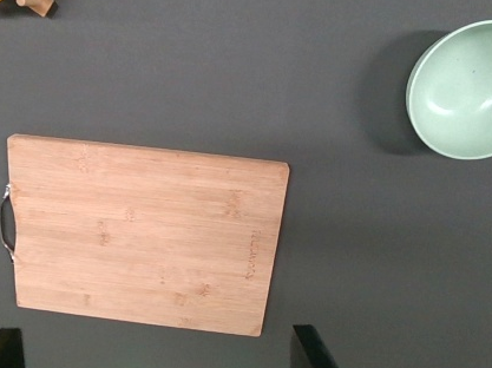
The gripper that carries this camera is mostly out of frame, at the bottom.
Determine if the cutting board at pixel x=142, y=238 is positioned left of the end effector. Yes.
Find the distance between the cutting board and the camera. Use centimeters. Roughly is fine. 57 cm.
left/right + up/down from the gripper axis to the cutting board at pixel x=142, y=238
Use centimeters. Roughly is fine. Left by 5 cm, then down by 4 cm.
